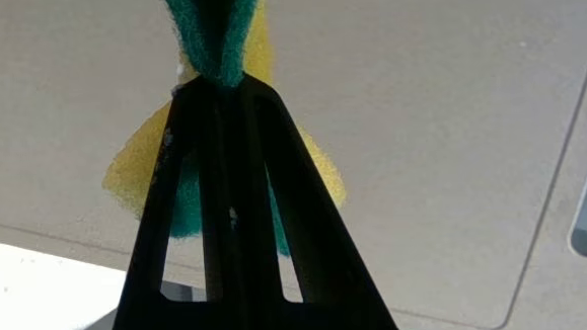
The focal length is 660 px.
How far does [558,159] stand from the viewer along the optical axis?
25.6 cm

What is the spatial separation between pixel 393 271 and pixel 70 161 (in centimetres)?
13.1

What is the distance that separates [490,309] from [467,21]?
0.11m

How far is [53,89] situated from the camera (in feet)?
0.79

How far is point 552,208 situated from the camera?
0.862ft

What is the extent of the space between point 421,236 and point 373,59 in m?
0.07

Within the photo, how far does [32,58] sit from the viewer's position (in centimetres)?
23.6

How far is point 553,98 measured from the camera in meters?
0.25

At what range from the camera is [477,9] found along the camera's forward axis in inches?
9.43

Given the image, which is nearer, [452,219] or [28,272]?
[452,219]

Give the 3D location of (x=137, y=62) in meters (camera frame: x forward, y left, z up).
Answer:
(0.237, 0.058, 0.038)

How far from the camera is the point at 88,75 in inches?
9.37

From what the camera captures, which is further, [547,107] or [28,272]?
[28,272]

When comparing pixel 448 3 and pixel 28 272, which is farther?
pixel 28 272

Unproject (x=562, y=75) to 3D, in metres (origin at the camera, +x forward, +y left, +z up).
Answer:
(0.248, -0.090, 0.032)

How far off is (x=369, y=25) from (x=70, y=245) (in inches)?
5.63

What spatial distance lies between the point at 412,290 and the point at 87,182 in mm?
131

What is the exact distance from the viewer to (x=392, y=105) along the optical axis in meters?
0.25

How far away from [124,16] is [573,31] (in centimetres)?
15.5

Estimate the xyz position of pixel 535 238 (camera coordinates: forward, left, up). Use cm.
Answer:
(26.5, -8.6, -2.6)

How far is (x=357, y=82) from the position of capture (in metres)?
0.24
